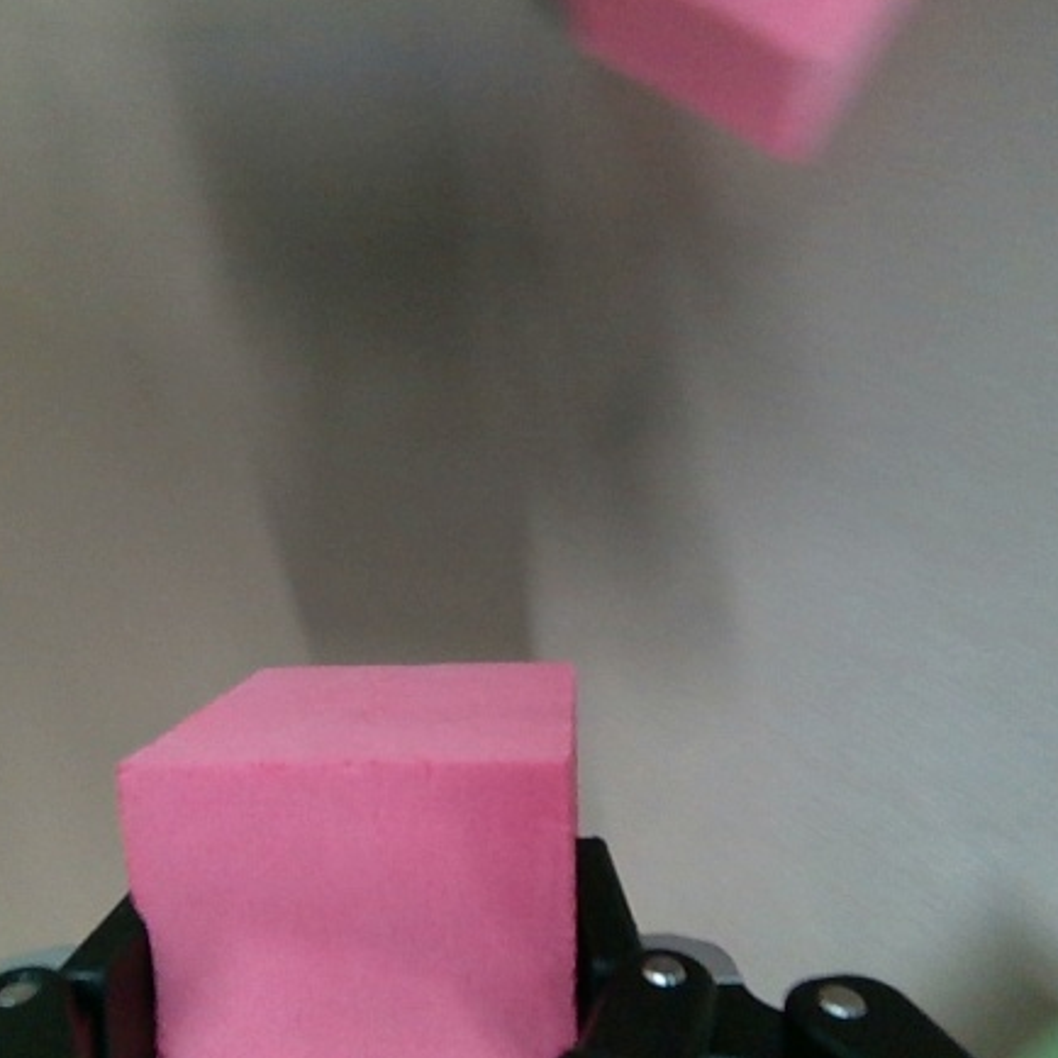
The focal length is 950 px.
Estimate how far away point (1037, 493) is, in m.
0.21
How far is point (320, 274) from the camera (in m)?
0.26
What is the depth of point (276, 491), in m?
0.27
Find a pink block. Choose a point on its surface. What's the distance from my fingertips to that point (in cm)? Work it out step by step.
Where the fingertips would meet: pixel (385, 876), depth ≈ 16.4 cm
Pink block: pixel (352, 834), depth ≈ 11.7 cm
Forward = object depth - fingertip depth = 11.7 - 16.4 = -4.7 cm
Right of the fingertips ≈ -0.1 cm
Down from the fingertips ≈ -2.2 cm
Straight-line distance = √(forward² + right² + down²) = √((-4.7)² + (-0.1)² + (-2.2)²) = 5.2 cm
